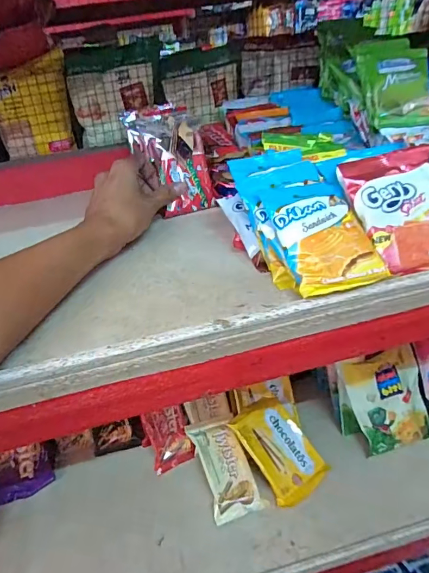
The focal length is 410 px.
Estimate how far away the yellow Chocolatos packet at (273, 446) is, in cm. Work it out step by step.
Edge pixels: (250, 405), (308, 496)
Physical size: about 15.7 cm
Apparent size = sqrt((308 - 250)^2 + (496 - 405)^2) = 108 px
Distance = focal length * physical size / apparent size = 410 * 15.7 / 108 = 59.6 cm
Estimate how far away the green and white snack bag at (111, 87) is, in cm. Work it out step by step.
Edge pixels: (112, 45), (112, 145)
Physical size: about 14.6 cm
Apparent size = 145 - 45 = 100 px
Distance = focal length * physical size / apparent size = 410 * 14.6 / 100 = 59.9 cm
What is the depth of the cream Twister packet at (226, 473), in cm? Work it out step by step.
Edge pixels: (204, 425), (242, 517)
Physical size: about 14.6 cm
Apparent size = sqrt((242 - 204)^2 + (517 - 425)^2) = 100 px
Distance = focal length * physical size / apparent size = 410 * 14.6 / 100 = 59.9 cm
